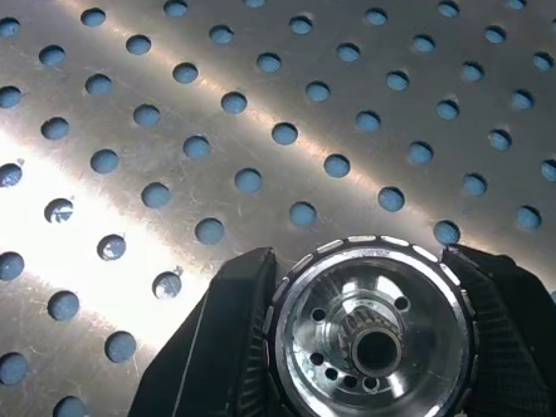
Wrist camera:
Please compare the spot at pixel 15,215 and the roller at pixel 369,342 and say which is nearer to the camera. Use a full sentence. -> Depth-wise, of the spot at pixel 15,215 and the roller at pixel 369,342, the nearer is the roller at pixel 369,342.
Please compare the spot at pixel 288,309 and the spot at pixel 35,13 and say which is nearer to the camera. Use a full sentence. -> Depth-wise, of the spot at pixel 288,309 and the spot at pixel 35,13, the nearer is the spot at pixel 288,309.
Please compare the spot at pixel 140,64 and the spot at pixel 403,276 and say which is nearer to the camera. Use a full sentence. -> Depth-wise, of the spot at pixel 140,64 and the spot at pixel 403,276, the nearer is the spot at pixel 403,276.
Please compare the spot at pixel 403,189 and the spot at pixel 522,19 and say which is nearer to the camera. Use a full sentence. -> Depth-wise, of the spot at pixel 403,189 and the spot at pixel 522,19, the nearer is the spot at pixel 403,189.
